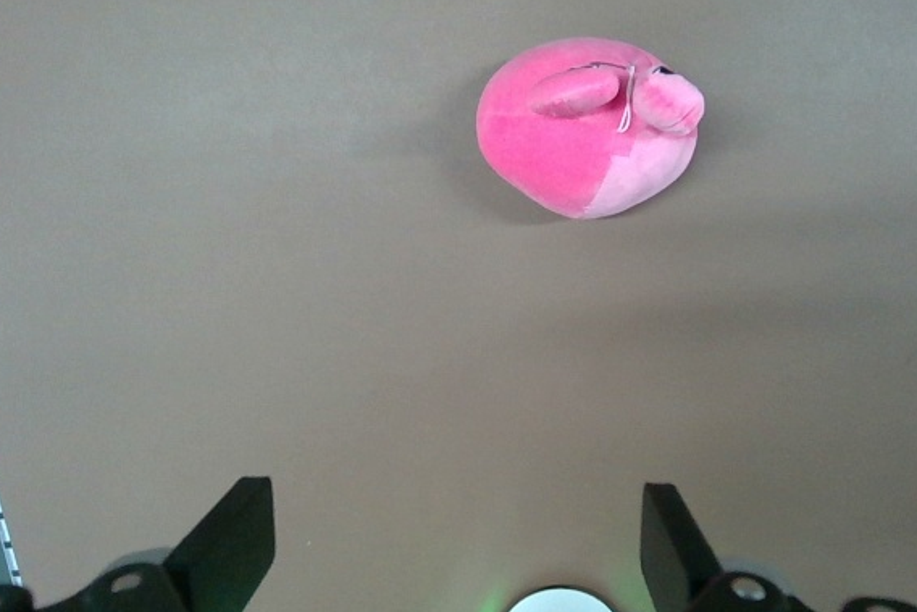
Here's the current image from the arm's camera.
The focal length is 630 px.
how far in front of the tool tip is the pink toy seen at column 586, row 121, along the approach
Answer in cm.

approximately 38.7cm

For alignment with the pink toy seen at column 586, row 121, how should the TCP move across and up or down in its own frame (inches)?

3.4in to the right, 6.7in up

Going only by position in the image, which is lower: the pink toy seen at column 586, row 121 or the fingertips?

the fingertips

